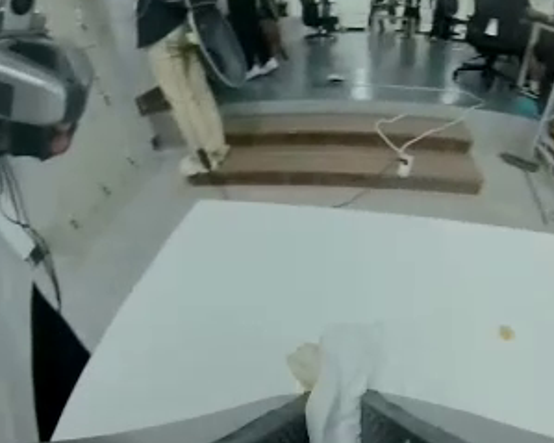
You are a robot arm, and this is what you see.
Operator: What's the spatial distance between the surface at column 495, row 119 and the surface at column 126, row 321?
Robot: 7.7 ft
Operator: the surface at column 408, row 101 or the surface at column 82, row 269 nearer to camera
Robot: The surface at column 82, row 269
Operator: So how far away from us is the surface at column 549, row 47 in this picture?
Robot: 5.3 ft
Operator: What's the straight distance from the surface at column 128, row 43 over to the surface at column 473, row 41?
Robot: 9.5 ft
